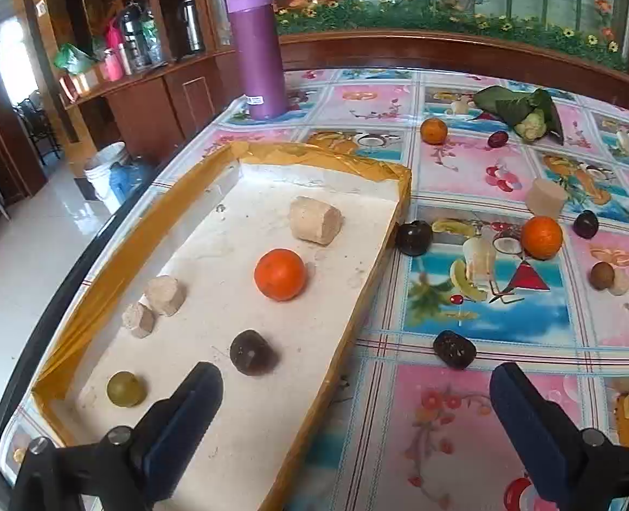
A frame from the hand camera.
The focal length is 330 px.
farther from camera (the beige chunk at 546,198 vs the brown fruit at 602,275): the beige chunk
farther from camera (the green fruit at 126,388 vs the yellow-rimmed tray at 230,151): the yellow-rimmed tray
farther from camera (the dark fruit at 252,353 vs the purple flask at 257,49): the purple flask
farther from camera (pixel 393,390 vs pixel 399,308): pixel 399,308
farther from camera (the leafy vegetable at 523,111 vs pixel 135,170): pixel 135,170
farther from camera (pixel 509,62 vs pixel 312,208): pixel 509,62
